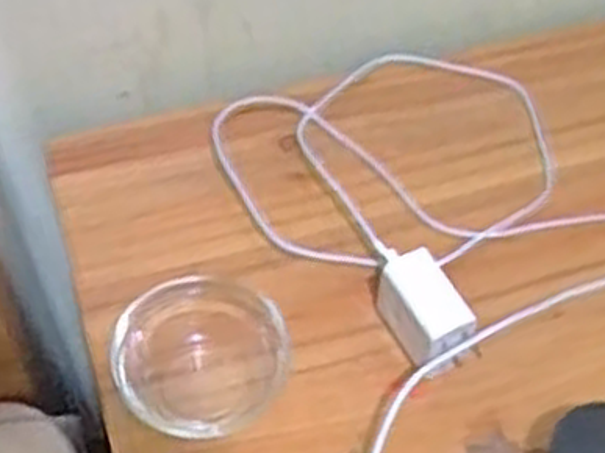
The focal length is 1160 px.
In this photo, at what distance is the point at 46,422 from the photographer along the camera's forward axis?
617mm

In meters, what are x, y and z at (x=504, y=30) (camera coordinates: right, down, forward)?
(0.133, -0.129, 0.759)

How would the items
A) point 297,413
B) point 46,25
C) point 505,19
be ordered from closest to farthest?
point 297,413
point 46,25
point 505,19

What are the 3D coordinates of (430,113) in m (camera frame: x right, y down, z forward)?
(0.080, -0.071, 0.721)

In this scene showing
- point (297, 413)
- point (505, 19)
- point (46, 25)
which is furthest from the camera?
point (505, 19)

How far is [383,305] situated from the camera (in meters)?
0.642

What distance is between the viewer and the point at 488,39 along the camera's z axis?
758mm

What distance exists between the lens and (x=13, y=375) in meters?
0.625

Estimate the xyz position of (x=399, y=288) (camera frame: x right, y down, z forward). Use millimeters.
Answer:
(51, 33, 608)

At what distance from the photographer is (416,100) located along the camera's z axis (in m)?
0.726

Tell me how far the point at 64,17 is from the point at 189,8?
0.072m

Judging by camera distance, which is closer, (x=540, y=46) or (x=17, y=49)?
(x=17, y=49)

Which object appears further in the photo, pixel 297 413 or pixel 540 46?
pixel 540 46

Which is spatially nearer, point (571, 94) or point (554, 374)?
point (554, 374)

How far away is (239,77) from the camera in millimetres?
729

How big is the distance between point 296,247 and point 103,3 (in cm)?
17.7

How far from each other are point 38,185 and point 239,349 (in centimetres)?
19.5

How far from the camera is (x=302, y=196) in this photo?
68.3 cm

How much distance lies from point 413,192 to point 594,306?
5.09 inches

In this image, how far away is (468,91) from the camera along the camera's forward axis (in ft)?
2.393

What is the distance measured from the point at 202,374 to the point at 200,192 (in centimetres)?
12.1

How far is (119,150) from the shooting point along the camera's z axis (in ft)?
2.299

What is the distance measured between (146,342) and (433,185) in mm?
201
